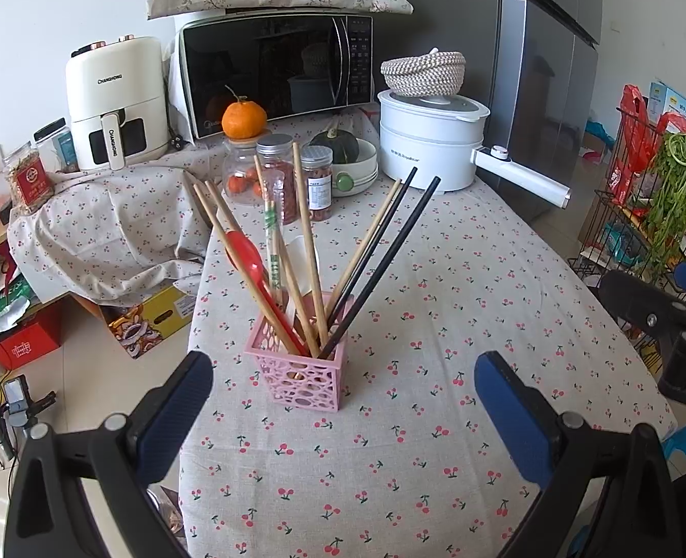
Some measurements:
Which is further off, point (x=595, y=362) or point (x=400, y=260)? -> point (x=400, y=260)
In this photo, does point (x=465, y=265) lie less than 90 cm from the point the shot was taken from? Reply YES or NO. -> YES
So how far away from us is point (x=528, y=354) in this picture? -> about 33.3 cm
Am I right that point (x=272, y=15) is closer to the camera than point (x=163, y=24), or not? Reply YES or NO. -> YES
How far apart are point (x=477, y=104) and point (x=400, y=260) in real space, point to point? -> about 41.5 cm
From where this photo was taken, how far away is point (x=477, y=104)? -> about 55.9 cm
Roughly how far is point (x=528, y=354) from point (x=163, y=24) in the actual scene? -> about 109.1 cm
